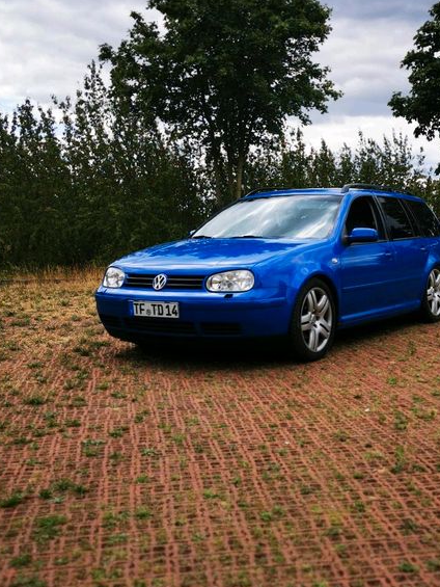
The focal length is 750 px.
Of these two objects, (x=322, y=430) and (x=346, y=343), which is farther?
(x=346, y=343)

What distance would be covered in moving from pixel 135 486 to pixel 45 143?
14948 millimetres

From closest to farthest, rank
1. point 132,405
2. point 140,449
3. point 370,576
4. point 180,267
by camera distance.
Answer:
point 370,576
point 140,449
point 132,405
point 180,267

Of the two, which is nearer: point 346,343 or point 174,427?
point 174,427

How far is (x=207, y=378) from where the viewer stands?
6.34 meters

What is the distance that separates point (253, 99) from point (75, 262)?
9.05 meters

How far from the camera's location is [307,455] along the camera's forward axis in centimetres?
441

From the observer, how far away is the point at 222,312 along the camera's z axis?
645cm

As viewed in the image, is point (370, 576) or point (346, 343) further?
point (346, 343)

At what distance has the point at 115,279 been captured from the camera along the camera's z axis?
23.6 feet

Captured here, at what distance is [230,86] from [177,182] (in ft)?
20.9

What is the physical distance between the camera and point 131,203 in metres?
17.8

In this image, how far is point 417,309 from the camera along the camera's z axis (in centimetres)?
910

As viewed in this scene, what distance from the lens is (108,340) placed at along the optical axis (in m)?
8.21

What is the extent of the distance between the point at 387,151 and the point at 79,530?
1975cm

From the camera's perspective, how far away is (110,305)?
277 inches

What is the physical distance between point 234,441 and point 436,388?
1.99m

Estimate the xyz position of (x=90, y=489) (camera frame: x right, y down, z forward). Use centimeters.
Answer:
(-64, 98, 399)

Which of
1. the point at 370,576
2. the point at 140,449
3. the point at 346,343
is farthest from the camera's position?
the point at 346,343

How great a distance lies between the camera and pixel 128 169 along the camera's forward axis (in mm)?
18216

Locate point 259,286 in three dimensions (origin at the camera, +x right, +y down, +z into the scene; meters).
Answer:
(0.34, -0.07, 6.44)

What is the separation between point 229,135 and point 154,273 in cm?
1882

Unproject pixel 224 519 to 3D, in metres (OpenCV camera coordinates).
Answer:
(0.03, 1.03, 3.59)
